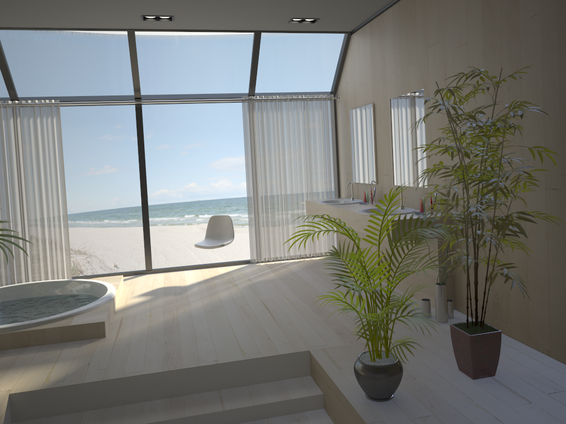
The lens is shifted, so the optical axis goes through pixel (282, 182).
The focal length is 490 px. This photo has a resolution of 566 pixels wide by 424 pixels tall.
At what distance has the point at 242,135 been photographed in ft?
53.4

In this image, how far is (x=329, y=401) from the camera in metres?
2.91

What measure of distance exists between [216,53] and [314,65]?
3251 millimetres

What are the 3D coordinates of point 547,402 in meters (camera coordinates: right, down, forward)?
(1.33, 1.11, 2.46)

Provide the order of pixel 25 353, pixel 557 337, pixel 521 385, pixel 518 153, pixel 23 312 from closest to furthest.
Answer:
1. pixel 521 385
2. pixel 557 337
3. pixel 518 153
4. pixel 25 353
5. pixel 23 312

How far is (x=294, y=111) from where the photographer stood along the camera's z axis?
20.4 ft

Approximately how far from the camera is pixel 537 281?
3.06 metres

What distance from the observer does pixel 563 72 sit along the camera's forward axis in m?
2.77

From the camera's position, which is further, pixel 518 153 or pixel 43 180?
pixel 43 180

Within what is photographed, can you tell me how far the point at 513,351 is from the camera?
122 inches

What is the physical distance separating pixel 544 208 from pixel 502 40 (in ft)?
3.75

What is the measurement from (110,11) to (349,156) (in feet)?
10.2

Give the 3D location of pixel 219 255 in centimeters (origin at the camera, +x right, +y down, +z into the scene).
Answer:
(-214, 245, 1637)

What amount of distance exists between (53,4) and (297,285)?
3475 millimetres

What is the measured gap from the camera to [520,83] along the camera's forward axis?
310cm

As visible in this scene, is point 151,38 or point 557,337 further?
point 151,38

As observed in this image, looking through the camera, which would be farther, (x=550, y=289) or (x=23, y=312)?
(x=23, y=312)

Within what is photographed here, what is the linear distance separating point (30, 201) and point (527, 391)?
514 centimetres

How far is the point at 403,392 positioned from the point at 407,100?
8.99 ft

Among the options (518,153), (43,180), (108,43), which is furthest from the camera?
(108,43)

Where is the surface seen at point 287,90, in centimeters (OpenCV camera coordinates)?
(16, -305, 1625)

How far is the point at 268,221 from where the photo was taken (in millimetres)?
6126

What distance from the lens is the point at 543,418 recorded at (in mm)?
2320
